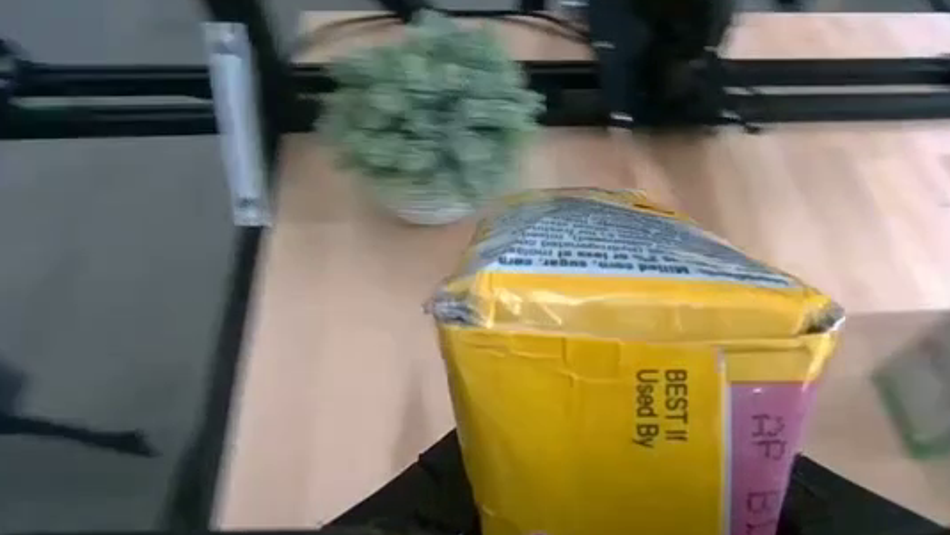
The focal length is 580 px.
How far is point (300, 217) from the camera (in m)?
0.472
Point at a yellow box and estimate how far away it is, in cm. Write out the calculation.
Location: (631, 407)
Edges: (453, 408), (805, 408)
Apparent size = 805 - 453 = 352 px
Real size ≈ 3.7 cm
Distance = focal length · real size / apparent size = 580 · 3.7 / 352 = 6.1 cm
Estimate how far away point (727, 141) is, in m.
0.552
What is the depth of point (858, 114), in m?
0.575
